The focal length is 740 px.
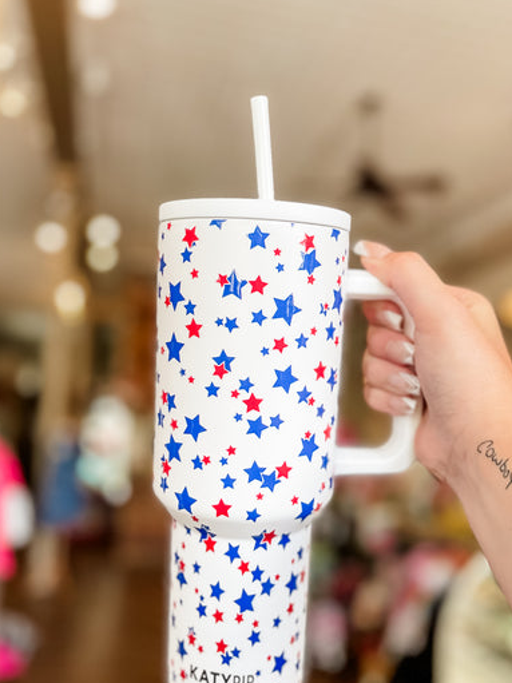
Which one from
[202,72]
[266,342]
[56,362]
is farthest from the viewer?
[56,362]

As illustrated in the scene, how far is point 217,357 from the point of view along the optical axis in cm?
42

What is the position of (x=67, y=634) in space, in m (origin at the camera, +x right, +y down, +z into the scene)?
(-1.01, 1.56, 3.93)

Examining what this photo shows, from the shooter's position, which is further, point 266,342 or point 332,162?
point 332,162

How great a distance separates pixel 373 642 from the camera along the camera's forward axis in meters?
3.21

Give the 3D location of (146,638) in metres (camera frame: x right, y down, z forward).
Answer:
(-0.59, 1.58, 3.91)

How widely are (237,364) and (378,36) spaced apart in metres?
2.83

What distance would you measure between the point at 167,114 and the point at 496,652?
3007mm

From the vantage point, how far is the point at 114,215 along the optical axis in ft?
12.8

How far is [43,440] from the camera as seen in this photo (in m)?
5.23

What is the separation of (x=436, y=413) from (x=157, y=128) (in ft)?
11.6

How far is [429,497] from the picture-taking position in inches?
126

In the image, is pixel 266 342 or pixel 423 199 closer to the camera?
pixel 266 342

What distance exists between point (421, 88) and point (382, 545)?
6.65 feet

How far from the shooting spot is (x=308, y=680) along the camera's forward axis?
3.27 meters

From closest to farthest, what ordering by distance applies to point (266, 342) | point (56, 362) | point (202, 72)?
1. point (266, 342)
2. point (202, 72)
3. point (56, 362)

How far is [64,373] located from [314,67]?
311 centimetres

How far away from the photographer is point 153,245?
53 cm

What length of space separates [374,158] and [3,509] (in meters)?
2.59

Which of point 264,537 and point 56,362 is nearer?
point 264,537

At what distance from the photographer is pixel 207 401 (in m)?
0.42

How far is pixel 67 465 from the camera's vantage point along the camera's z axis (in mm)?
5469

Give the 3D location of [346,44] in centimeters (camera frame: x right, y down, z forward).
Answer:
(36, -119, 299)
